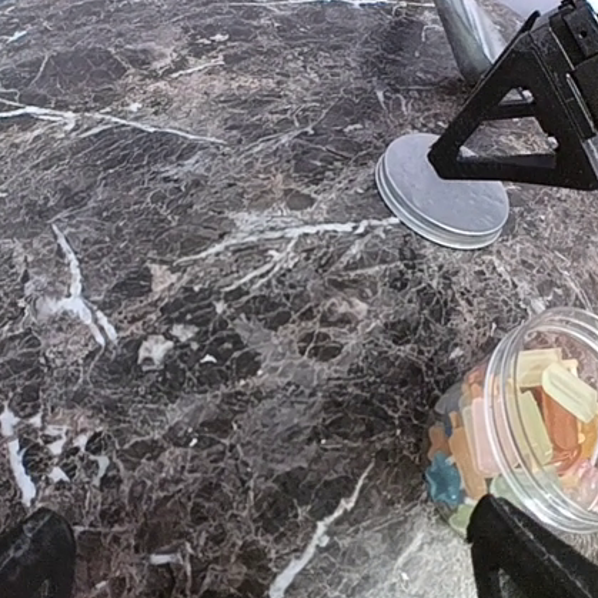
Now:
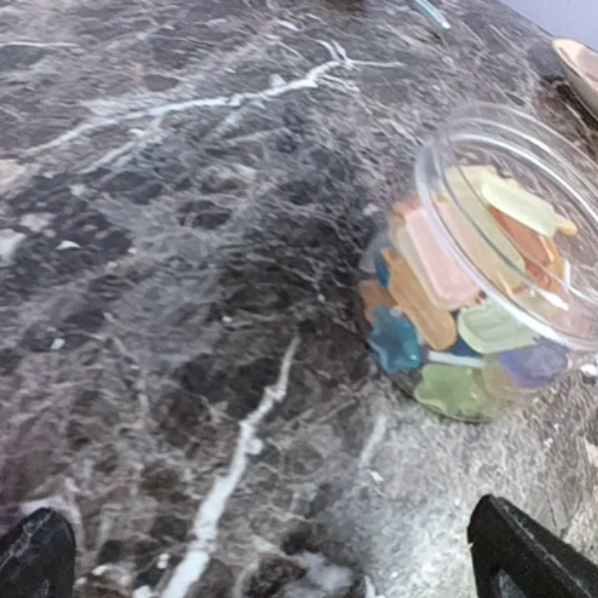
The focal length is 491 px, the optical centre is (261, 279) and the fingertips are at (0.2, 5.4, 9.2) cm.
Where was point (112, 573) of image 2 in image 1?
out of view
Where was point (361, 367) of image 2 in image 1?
[415, 492]
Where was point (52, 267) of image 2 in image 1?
[194, 377]
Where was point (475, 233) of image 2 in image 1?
[518, 425]
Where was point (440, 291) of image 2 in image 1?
[480, 466]
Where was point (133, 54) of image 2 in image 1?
[275, 162]
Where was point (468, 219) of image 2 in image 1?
[517, 412]
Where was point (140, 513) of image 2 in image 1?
[234, 574]
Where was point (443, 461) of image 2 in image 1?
[457, 573]
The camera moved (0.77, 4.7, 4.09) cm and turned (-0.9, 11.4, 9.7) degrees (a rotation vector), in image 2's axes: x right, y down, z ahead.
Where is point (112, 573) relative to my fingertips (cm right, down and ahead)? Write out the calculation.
Match in image 1: out of view, so can't triangulate
Depth by eye ≈ 9.8 cm
Right of the camera ≈ -3.6 cm
Down from the camera ≈ 7.0 cm
Offset = (right, down, depth) - fingertips = (-3.6, 7.0, 9.8) - (0.2, 5.4, 9.2) = (-3.8, 1.6, 0.6) cm
If I closed now, would that point be between the fingertips? maybe
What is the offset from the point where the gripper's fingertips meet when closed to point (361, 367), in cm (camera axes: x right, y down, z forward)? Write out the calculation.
Match in image 1: (415, 492)
Lens distortion: too large to triangulate
Depth by eye ≈ 14.7 cm
Right of the camera = (x - centre x) · depth / focal length = (361 - 261) · 14.7 / 491 = 3.0 cm
Down from the camera = (y - centre y) · depth / focal length = (367 - 279) · 14.7 / 491 = 2.6 cm
Offset = (right, down, depth) - fingertips = (3.0, 2.6, 14.7) - (0.2, 5.4, 9.2) = (2.8, -2.8, 5.5) cm
If I closed now, would that point be between the fingertips? no
